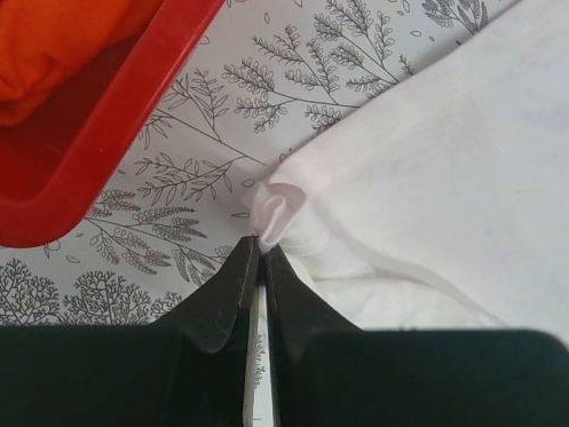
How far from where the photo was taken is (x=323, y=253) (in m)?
0.23

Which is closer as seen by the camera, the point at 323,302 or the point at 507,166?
the point at 323,302

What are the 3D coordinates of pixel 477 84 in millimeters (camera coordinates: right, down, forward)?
(99, -66, 231)

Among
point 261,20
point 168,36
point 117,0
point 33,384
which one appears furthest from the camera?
point 261,20

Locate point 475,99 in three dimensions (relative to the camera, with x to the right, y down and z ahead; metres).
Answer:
(0.098, -0.059, 0.232)

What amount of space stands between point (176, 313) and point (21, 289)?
0.15 metres

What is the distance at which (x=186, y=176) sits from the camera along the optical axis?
20.8 cm

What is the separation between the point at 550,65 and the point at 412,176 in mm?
95

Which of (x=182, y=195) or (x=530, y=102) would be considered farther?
(x=530, y=102)

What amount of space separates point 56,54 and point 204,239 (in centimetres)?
10.2

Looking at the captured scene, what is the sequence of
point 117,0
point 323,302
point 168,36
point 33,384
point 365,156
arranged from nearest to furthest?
point 33,384 → point 323,302 → point 168,36 → point 117,0 → point 365,156

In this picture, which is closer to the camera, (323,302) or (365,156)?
(323,302)

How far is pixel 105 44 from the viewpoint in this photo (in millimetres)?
168

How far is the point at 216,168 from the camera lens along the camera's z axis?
0.21 metres

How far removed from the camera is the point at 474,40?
0.23 meters

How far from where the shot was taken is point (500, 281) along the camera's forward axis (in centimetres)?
25.8

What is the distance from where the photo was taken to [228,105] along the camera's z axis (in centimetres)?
20.7

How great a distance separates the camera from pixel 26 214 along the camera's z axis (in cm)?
12.3

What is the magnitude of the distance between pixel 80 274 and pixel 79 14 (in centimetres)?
11.3

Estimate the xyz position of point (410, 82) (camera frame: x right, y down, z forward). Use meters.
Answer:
(0.062, -0.065, 0.223)

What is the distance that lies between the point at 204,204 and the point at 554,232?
197mm

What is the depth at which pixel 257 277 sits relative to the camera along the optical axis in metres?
0.12

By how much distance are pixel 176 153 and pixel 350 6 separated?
0.11m
